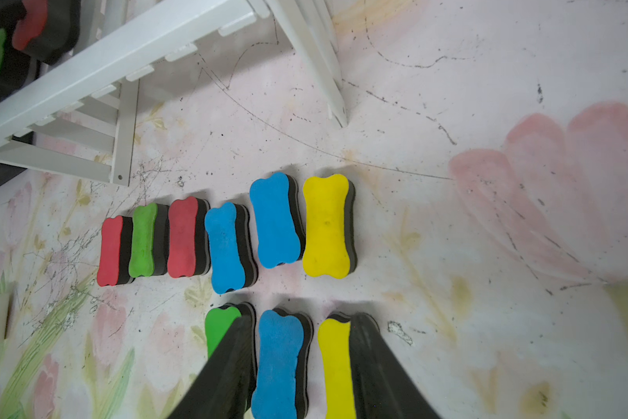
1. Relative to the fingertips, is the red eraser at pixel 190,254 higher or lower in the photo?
Higher.
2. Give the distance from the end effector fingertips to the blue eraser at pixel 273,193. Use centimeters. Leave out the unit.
13.5
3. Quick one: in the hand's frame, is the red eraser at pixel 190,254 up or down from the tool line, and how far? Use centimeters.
down 8.1
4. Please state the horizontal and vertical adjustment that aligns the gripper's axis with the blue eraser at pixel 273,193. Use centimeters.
left 2.1 / down 2.1
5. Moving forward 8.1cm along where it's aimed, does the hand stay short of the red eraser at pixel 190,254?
Yes.
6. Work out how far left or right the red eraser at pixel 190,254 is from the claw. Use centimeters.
left 10.2
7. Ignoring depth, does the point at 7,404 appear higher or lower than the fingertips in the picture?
Lower.
